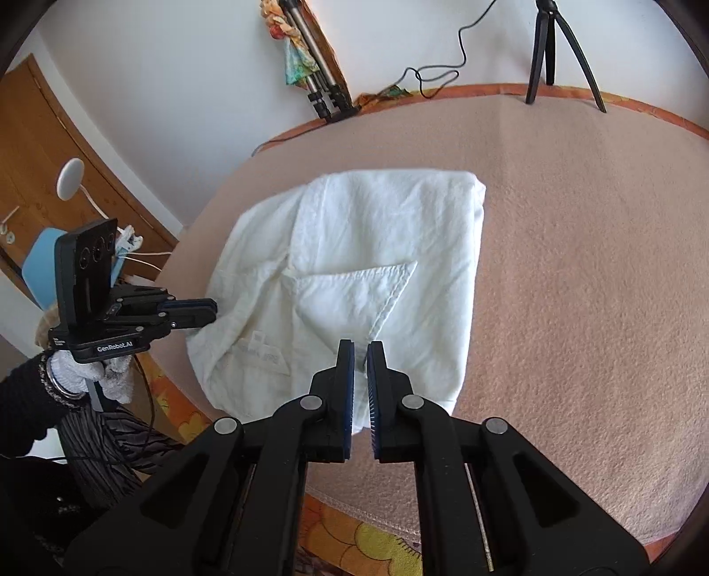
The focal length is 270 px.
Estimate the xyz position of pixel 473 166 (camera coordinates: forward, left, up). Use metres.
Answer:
(0.237, -0.117, 0.113)

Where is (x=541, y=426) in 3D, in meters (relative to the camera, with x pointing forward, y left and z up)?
(0.105, -0.098, -0.078)

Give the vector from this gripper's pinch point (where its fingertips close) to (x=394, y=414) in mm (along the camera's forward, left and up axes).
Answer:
(-54, -10, -4)

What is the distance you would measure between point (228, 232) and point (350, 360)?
357 millimetres

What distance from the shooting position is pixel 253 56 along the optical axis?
17.78 inches

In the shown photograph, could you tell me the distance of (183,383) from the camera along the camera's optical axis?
240 mm

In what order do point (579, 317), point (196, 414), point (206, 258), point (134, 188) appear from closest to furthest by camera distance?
point (579, 317) → point (196, 414) → point (206, 258) → point (134, 188)

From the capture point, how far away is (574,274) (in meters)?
0.141

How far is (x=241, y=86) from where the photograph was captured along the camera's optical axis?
0.541 m

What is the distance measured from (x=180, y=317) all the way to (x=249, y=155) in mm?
760

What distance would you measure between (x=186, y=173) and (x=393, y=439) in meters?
1.332

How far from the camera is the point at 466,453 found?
0.063 metres

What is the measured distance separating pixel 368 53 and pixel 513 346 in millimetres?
545

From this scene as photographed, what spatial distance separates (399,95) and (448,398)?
516 millimetres

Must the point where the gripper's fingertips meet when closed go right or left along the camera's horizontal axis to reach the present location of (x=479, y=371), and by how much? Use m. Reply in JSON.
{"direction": "right", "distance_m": 0.068}

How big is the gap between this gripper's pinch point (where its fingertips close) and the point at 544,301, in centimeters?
12.0

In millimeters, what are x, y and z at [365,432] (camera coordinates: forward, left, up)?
(142, -6, -89)

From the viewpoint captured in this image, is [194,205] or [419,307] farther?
[194,205]

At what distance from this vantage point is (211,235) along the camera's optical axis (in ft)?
1.393

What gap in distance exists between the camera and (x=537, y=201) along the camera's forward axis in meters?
0.184

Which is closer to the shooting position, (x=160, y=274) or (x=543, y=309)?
(x=543, y=309)

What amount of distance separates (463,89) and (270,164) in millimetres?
396

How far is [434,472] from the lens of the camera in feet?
0.170

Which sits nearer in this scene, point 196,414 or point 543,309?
point 543,309

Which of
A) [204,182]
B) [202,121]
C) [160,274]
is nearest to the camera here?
[160,274]

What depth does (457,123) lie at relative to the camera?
11.78 inches

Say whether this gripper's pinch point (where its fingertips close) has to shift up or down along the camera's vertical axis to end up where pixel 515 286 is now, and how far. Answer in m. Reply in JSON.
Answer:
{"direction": "up", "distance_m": 0.032}
